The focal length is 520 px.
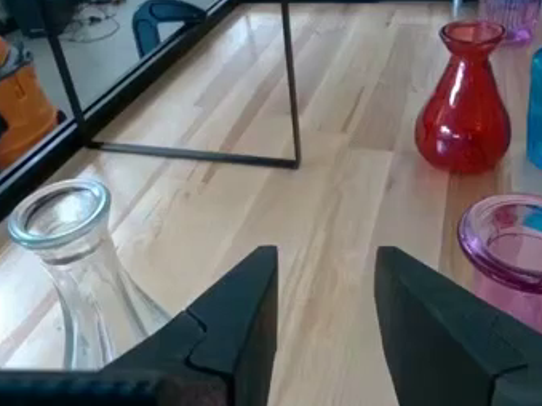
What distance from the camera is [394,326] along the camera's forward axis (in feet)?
0.304

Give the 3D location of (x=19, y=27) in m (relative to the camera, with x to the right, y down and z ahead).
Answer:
(-1.707, -1.193, 3.504)

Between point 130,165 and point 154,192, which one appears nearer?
point 154,192

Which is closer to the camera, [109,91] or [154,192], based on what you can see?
[154,192]

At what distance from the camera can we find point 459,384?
0.226 ft

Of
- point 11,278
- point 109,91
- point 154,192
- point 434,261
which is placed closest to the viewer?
point 434,261

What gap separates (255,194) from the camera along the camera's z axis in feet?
1.287

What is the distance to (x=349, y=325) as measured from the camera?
0.946 feet

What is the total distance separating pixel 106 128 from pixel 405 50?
13.02 inches

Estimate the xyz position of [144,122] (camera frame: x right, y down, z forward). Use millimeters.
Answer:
(-122, -79, 503)

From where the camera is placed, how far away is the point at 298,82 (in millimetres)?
534

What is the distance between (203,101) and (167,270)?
9.28 inches

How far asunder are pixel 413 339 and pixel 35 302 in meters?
0.301

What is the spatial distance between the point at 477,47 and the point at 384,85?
0.598 feet

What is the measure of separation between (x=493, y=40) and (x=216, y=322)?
1.044ft

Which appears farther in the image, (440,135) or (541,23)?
(541,23)

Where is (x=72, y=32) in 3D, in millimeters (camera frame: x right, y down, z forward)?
(-1306, -1125, 3396)

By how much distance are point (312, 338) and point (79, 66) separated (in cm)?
297.0

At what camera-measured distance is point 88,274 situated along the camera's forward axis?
186 mm

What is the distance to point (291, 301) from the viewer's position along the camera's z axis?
1.006 feet

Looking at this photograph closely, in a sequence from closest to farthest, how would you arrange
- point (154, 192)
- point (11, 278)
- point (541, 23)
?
1. point (11, 278)
2. point (154, 192)
3. point (541, 23)

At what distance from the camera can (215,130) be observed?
0.474m

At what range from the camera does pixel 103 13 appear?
11.953ft
